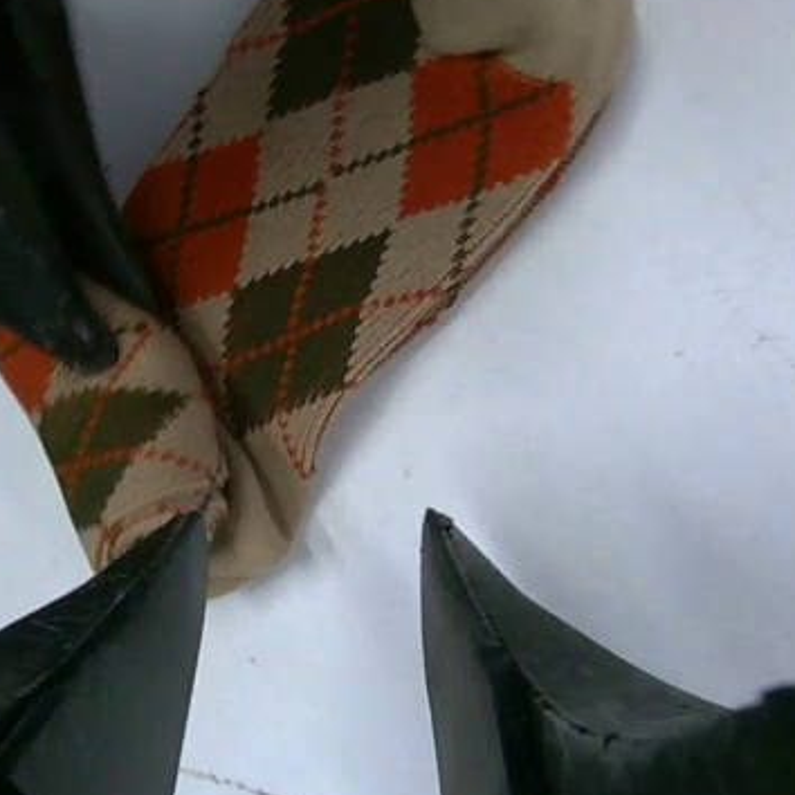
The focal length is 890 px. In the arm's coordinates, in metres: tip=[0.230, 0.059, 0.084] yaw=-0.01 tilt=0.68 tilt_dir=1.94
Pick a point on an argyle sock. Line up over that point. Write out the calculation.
Argyle sock: pixel (416, 79)
Where the gripper would land: (411, 429)
Gap right in the picture ≈ 0.002 m
Gap up in the picture ≈ 0.080 m
Picture right, in the arm's axes = (cos(yaw), sin(yaw)) = (cos(-0.01), sin(-0.01)) = (1.000, -0.010)
Picture up, in the arm's axes = (-sin(yaw), cos(yaw)) = (0.010, 1.000)
Move = gap right × picture right + gap up × picture up = 0.002 × (1.000, -0.010) + 0.080 × (0.010, 1.000) = (0.003, 0.080) m
Target = tip + move = (0.230, 0.059) + (0.003, 0.080) = (0.233, 0.139) m
Length of the move = √(0.003² + 0.080²) = 0.080 m
Lined up already (within 0.02 m)? 0.080 ≥ 0.02, so no
